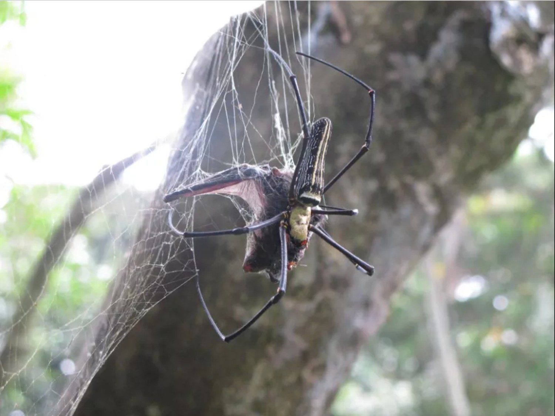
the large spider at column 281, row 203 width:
79 mm.
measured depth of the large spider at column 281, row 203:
322 mm.
